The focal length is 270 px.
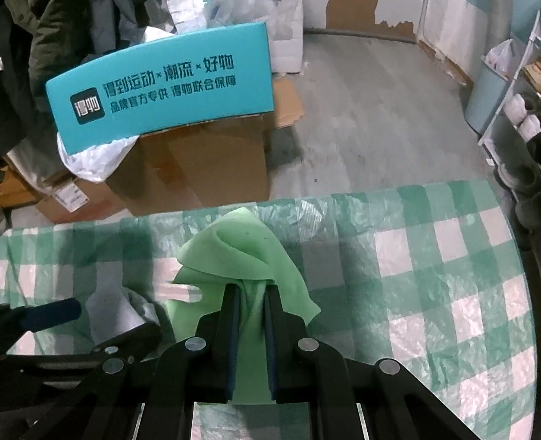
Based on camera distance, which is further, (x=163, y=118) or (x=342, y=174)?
(x=342, y=174)

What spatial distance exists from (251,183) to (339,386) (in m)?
0.538

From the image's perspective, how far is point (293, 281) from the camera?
12.0 cm

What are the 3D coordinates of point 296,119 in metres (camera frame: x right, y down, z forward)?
(0.049, -0.185, 0.464)

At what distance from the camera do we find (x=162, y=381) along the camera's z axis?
0.056 meters

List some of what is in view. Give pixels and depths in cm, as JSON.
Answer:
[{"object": "light green cloth", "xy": [244, 253], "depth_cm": 11.7}]

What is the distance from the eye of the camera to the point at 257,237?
123 mm

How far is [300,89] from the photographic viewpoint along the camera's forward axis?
88.1 centimetres

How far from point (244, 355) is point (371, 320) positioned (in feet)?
0.379

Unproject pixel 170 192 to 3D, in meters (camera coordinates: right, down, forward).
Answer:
(-0.205, -0.058, 0.520)

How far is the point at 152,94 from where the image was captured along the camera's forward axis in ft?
1.023

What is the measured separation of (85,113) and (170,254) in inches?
11.35

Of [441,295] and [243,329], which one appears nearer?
[243,329]

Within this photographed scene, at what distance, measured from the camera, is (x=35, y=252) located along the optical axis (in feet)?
0.644

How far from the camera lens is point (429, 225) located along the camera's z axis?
0.197 metres

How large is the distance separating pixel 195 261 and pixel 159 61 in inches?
11.92

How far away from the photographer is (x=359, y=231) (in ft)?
0.657
